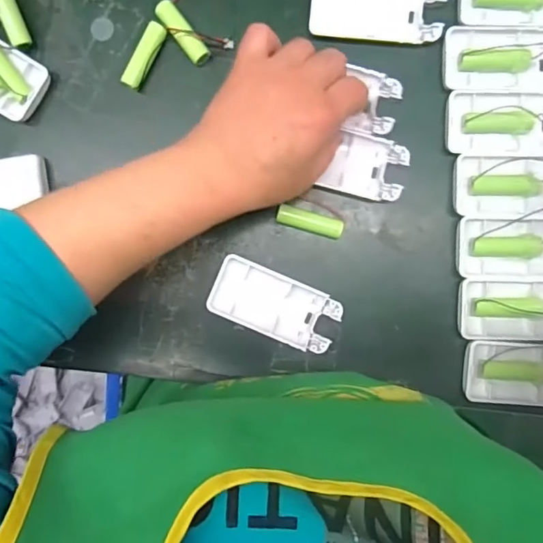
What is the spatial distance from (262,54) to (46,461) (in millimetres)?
262

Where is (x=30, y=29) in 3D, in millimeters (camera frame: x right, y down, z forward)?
(-178, -178, 379)

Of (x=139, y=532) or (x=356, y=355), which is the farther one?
(x=356, y=355)

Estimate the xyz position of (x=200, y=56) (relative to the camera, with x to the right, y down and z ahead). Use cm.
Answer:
(-5.2, -15.6, 37.4)

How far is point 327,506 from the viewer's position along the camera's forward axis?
24.1 centimetres

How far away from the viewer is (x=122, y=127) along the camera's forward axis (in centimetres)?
38.8

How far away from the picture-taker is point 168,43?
0.38 m

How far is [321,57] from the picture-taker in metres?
0.33

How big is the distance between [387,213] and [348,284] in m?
0.06

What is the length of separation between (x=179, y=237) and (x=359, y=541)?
19.0cm

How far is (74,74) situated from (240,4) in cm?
13.5

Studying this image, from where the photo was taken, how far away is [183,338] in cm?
39.5

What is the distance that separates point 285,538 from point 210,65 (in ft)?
1.04

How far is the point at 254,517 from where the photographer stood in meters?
0.23

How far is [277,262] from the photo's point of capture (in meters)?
0.39

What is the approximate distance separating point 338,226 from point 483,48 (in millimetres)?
163

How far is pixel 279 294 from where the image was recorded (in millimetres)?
386

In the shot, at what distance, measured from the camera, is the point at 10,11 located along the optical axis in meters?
0.36

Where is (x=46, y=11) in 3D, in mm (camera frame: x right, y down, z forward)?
(-168, -193, 383)

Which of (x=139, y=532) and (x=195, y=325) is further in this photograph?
(x=195, y=325)

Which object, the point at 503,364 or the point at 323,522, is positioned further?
the point at 503,364
